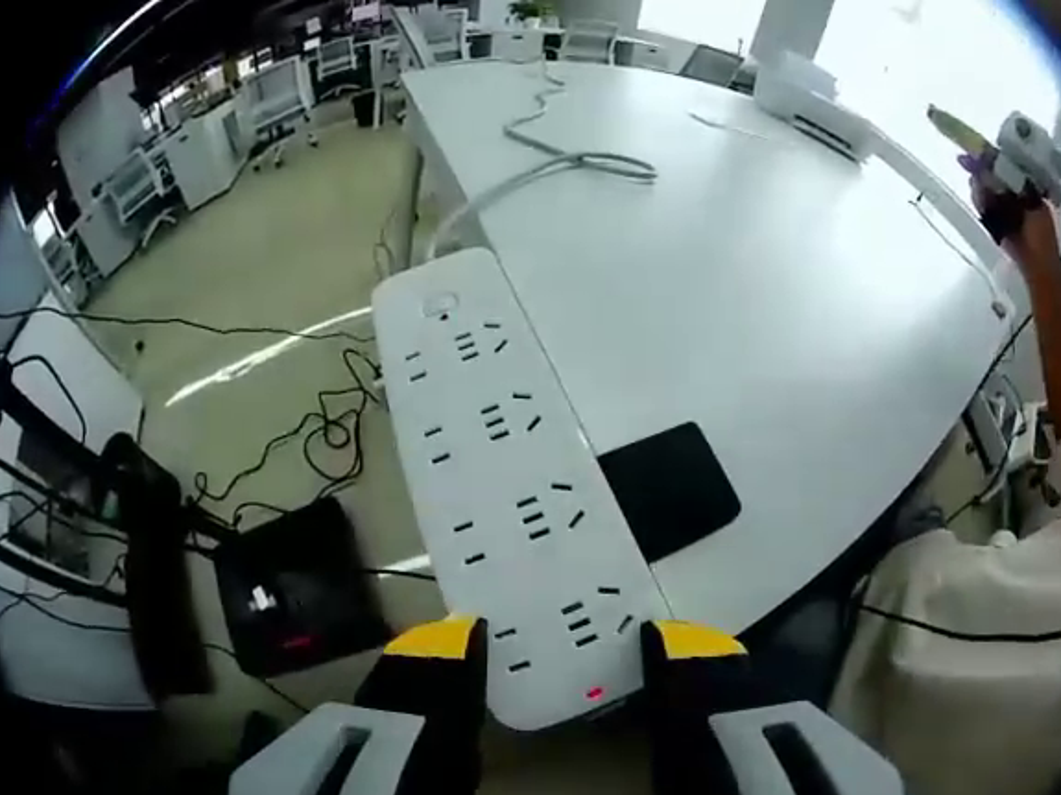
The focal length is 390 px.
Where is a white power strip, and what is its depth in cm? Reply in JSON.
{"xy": [528, 543], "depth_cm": 13.6}
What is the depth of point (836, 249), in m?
0.299
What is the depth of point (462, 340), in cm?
17.2
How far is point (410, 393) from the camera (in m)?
0.161
